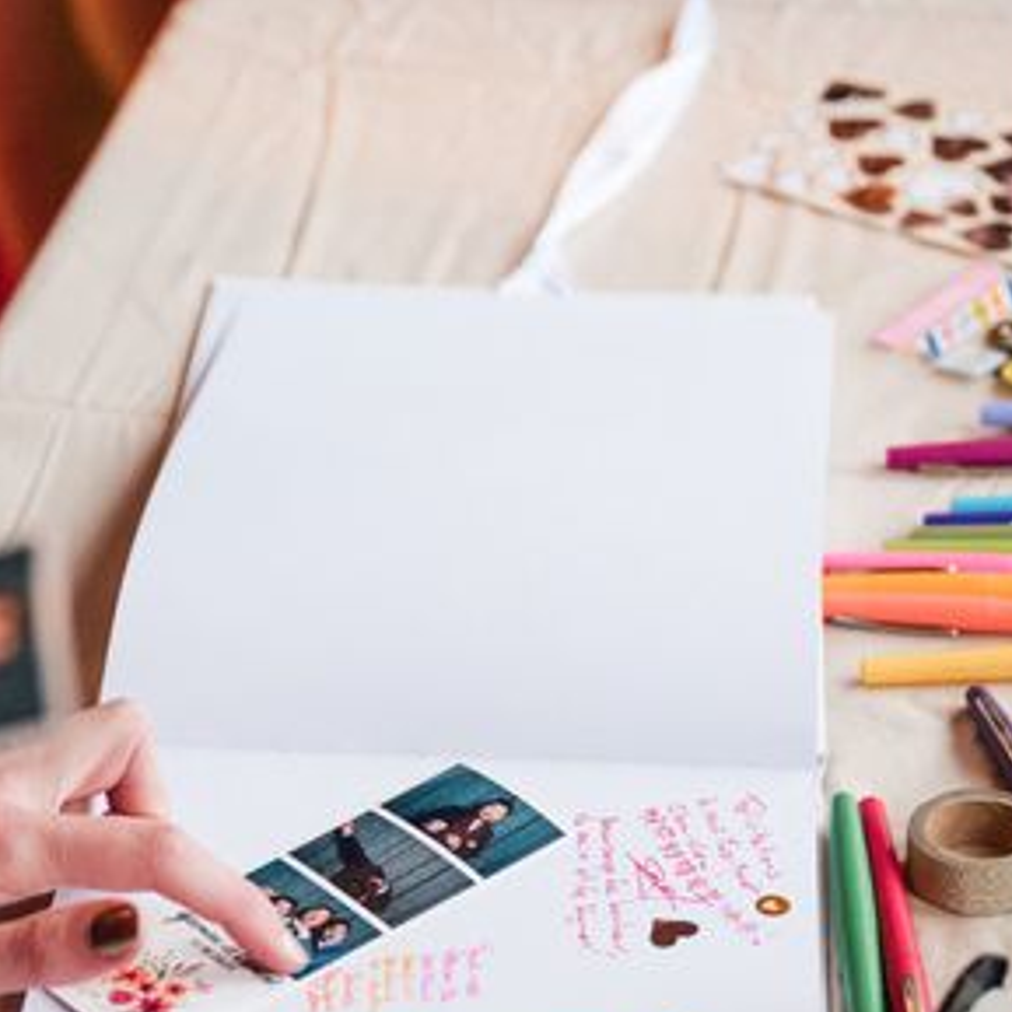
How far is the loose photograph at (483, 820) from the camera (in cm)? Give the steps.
Edges: (384, 803), (561, 837)
Real size ≈ 6.4 cm
Size in the image = √((561 − 384)² + (837 − 803)²) = 180 px
Focal length ≈ 2440 px
Distance from the camera = focal length × real size ÷ size in the image = 2440 × 6.4 ÷ 180 = 86.8 cm
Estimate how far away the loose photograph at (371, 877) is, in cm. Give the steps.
Edges: (290, 855), (475, 882)
Real size ≈ 6.4 cm
Size in the image = √((475 − 290)² + (882 − 855)²) = 187 px
Distance from the camera = focal length × real size ÷ size in the image = 2440 × 6.4 ÷ 187 = 83.5 cm
